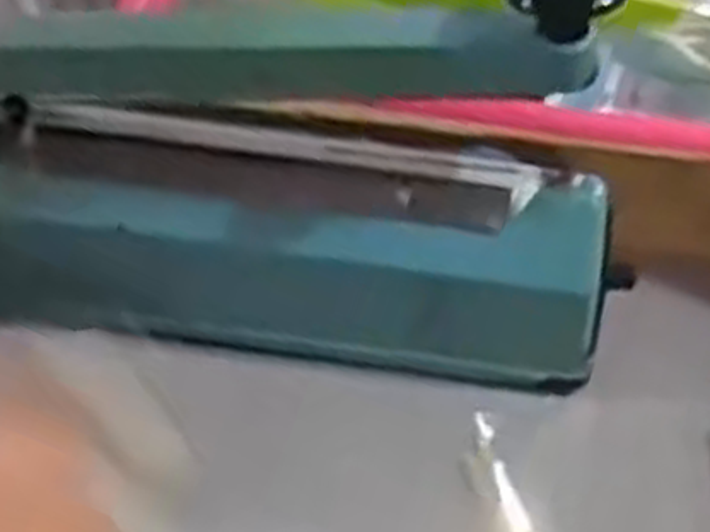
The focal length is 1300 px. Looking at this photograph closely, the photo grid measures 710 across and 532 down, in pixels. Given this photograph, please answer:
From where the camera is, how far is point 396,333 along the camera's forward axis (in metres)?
0.543

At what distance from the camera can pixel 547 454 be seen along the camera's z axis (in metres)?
0.539

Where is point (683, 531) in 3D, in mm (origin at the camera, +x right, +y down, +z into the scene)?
(132, 107, 516)

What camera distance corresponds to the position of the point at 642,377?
0.567m

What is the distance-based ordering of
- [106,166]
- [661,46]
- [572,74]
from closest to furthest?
[572,74] < [106,166] < [661,46]

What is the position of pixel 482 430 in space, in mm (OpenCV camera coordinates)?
(54, 69, 542)

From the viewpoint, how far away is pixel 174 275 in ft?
1.751

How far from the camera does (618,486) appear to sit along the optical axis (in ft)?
1.745

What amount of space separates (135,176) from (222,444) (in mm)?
124

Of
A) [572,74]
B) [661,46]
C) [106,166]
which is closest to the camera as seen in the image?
[572,74]

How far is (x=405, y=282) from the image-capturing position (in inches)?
21.03

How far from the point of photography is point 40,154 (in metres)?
0.543

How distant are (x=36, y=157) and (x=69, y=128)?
0.018 metres

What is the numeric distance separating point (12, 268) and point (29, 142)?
0.053 meters

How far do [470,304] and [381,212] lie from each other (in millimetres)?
54

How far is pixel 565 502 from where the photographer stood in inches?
20.67

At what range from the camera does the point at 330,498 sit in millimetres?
502

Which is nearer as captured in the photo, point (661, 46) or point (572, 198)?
point (572, 198)

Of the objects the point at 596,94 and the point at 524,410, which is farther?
the point at 596,94

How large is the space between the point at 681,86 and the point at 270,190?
0.745 ft

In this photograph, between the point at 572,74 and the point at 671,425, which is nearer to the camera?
the point at 572,74

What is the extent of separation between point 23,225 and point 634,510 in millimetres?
278

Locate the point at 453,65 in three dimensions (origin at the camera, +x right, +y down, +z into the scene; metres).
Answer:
(0.038, -0.078, 0.507)
